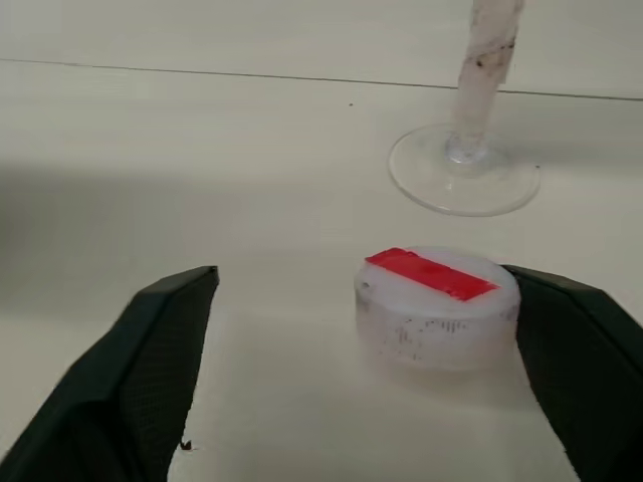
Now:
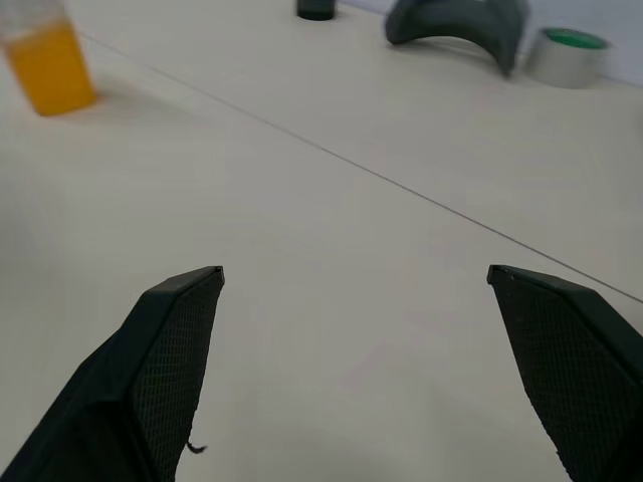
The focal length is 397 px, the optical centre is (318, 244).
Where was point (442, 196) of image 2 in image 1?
[255, 60]
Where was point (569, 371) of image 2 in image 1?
on the gripper
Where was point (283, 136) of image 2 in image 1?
[61, 61]
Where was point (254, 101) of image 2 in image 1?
[17, 39]
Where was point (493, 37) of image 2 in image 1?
out of view
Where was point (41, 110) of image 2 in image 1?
out of view
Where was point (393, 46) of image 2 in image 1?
out of view
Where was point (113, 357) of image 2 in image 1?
on the gripper
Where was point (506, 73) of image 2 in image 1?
out of view
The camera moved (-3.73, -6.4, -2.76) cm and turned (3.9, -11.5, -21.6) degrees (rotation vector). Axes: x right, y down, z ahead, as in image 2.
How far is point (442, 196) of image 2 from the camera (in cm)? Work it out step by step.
Match in image 1: (255, 60)
Lens distortion: small
Corrected for the turn = (255, 60) rotated by (-3.9, 11.5, 21.6) degrees = (399, 95)
Parallax in y = 95 - 196 = -101 px
Pixels from centre = 95 - 244 = -149 px
Depth = (focal length × move down - pixels from centre × move ahead) / parallax = (397 × (-6.4) - (-149) × (-2.76)) / (-101) = (-2540.8 - 411.24) / (-101) = -2952.04 / (-101) = 29.2 cm
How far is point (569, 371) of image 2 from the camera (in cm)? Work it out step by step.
Match in image 1: it moves with the camera, so can't triangulate
Depth ≈ 7.1 cm
